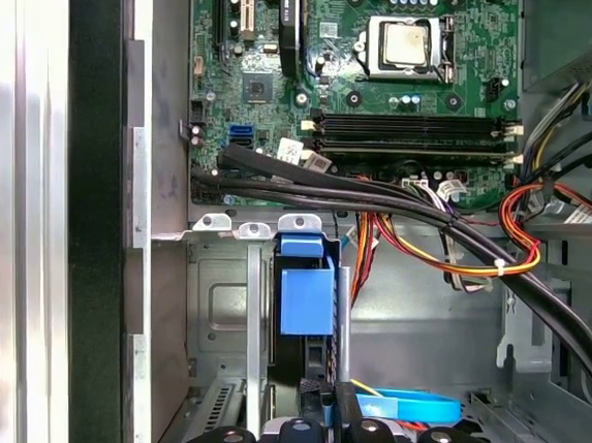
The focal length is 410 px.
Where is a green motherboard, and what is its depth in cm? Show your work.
Location: (240, 85)
Edge pixels: (191, 76), (517, 76)
Size in the image = 517 − 191 = 326 px
Real size ≈ 24.4 cm
Distance = focal length × real size / size in the image = 410 × 24.4 / 326 = 30.7 cm
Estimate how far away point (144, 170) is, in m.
0.149
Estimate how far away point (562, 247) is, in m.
0.260
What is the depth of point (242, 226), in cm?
16.1
